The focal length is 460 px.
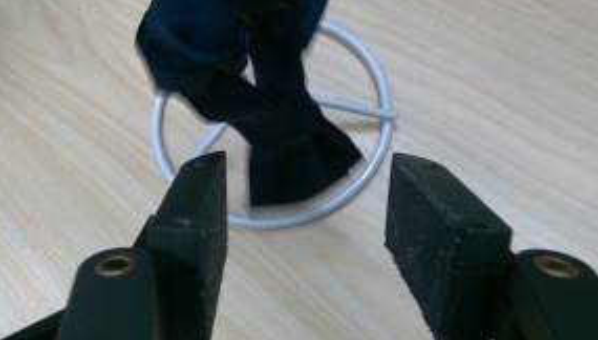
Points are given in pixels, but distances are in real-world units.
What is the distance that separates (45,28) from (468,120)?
0.28 metres

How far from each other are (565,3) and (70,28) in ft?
1.04

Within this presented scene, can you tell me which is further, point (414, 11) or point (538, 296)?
point (414, 11)

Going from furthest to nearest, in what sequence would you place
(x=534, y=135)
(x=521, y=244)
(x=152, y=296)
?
(x=534, y=135), (x=521, y=244), (x=152, y=296)

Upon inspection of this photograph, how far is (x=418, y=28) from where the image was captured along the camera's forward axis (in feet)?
0.91

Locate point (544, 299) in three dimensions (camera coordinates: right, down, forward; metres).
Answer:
(0.033, 0.018, 0.065)

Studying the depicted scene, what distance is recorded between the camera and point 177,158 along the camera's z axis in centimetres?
25.4

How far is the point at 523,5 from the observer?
0.909 ft

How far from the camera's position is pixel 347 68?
0.886ft

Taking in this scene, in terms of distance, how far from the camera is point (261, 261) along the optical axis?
0.749ft

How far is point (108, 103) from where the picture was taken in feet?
0.90

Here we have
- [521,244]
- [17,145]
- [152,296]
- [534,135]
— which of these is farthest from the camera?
[17,145]

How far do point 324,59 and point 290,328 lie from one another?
0.503 feet

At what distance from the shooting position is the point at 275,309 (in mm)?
218

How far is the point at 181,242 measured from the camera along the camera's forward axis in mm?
72

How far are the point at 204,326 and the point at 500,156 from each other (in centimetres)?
20.7

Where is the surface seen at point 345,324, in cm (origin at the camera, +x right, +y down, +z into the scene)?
(2.1, 7.1, 21.4)

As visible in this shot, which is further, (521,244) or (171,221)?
(521,244)

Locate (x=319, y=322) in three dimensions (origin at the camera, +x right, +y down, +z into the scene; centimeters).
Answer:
(0.9, 7.1, 21.5)

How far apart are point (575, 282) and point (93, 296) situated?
69 mm

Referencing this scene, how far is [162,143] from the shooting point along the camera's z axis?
0.26 metres

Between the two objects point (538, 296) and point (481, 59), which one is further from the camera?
point (481, 59)

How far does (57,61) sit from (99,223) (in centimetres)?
12.5
